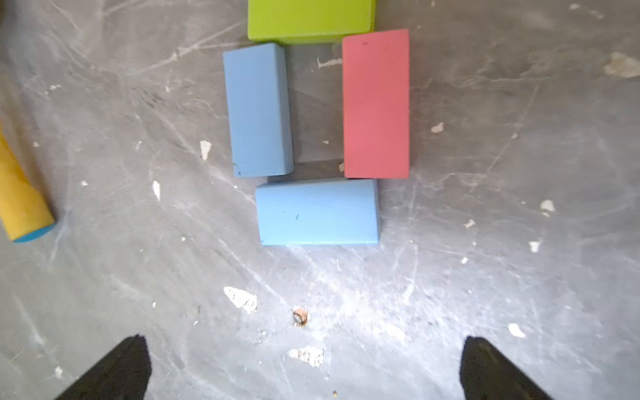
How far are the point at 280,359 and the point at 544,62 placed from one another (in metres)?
0.188

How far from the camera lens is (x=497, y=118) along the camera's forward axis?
0.481ft

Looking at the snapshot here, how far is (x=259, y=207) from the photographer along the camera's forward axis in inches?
6.46

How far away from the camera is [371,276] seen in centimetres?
17.3

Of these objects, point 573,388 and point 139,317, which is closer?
point 573,388

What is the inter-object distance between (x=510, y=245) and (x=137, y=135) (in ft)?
0.678

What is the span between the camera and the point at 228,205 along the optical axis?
0.608 ft

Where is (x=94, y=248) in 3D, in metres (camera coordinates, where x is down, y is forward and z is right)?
(0.030, 0.216, -0.153)

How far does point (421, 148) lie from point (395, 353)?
9.8 centimetres

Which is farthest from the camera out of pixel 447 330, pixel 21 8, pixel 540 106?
pixel 21 8

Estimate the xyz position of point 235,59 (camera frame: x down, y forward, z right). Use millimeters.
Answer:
(-64, 153, -42)

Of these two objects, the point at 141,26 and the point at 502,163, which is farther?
the point at 141,26

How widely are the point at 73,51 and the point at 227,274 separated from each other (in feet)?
0.540

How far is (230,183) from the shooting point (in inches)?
7.18

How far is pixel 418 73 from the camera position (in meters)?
0.150

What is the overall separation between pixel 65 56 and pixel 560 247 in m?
0.290

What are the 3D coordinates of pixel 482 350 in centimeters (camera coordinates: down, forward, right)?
(3.6, 9.3, 4.2)

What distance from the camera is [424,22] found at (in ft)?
0.477

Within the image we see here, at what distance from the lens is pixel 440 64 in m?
0.147

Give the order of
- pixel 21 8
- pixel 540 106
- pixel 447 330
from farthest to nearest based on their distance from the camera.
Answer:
pixel 21 8 → pixel 447 330 → pixel 540 106

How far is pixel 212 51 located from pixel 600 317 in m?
0.216

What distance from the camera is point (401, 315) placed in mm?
173

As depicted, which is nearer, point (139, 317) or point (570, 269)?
point (570, 269)
